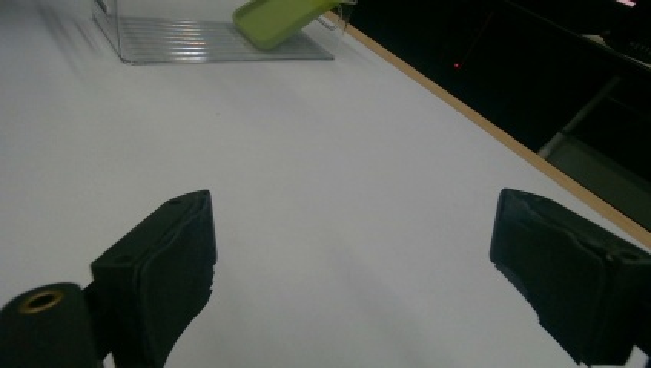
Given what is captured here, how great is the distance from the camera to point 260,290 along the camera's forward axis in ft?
0.568

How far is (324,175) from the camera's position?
0.257 meters

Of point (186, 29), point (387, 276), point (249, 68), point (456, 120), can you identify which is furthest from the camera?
point (456, 120)

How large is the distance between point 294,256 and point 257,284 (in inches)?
1.12

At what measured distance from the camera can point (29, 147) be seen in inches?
7.53

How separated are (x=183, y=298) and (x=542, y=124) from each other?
168.5 centimetres

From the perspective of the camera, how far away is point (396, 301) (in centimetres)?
19.4

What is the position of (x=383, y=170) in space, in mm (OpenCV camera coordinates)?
(50, -11, 286)

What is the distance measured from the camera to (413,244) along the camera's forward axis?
23.3 cm

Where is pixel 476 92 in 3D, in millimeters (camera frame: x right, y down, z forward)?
(764, -458, 1671)

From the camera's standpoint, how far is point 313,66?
400mm

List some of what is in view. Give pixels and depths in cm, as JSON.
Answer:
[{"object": "case", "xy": [280, 17], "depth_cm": 35.4}]

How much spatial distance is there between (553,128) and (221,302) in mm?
1615

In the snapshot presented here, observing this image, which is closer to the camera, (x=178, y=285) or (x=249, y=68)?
(x=178, y=285)

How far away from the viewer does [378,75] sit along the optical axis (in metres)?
0.443

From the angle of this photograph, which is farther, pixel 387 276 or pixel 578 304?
pixel 387 276

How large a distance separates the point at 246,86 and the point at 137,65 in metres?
0.093

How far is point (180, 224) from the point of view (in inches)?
2.87
